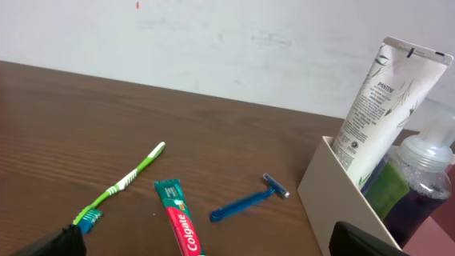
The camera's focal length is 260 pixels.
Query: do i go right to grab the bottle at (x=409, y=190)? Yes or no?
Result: yes
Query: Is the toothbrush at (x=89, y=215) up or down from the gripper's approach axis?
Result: Shift down.
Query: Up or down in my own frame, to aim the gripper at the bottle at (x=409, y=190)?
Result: Move the gripper down.
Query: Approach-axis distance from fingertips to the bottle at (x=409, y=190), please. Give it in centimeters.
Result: 13.7 cm forward.
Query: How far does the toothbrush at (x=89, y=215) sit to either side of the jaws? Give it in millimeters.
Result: It comes to 119 mm to the left.
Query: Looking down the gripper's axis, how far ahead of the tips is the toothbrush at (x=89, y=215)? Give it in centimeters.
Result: 14.4 cm or so.
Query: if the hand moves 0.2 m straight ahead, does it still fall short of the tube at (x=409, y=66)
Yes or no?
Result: no
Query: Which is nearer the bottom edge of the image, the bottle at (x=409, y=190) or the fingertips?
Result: The fingertips are closer to the bottom edge than the bottle at (x=409, y=190).
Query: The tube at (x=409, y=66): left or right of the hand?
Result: For the tube at (x=409, y=66), it's right.
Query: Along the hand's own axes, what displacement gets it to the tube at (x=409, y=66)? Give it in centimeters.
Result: You'd move 19.1 cm to the right, 3.3 cm up and 17.2 cm forward.
